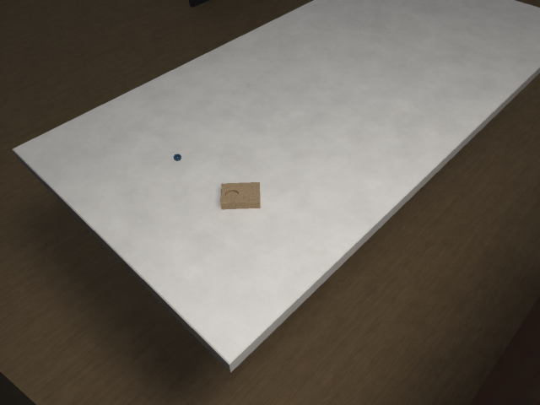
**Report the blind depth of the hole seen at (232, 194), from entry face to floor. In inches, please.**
0.2 inches.

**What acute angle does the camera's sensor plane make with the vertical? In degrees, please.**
47°.

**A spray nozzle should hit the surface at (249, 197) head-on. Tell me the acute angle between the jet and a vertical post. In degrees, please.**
2°.

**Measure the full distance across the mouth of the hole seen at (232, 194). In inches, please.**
1.0 inches.

